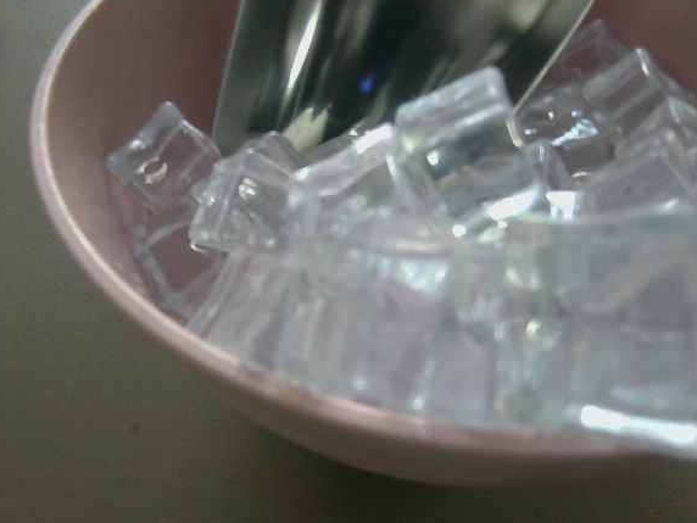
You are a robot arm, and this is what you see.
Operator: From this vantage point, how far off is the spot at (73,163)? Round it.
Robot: 6 inches
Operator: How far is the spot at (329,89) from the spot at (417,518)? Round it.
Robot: 6 inches
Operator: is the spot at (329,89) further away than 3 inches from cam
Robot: yes
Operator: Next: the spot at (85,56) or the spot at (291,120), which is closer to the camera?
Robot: the spot at (85,56)
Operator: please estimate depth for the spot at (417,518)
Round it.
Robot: 7 inches
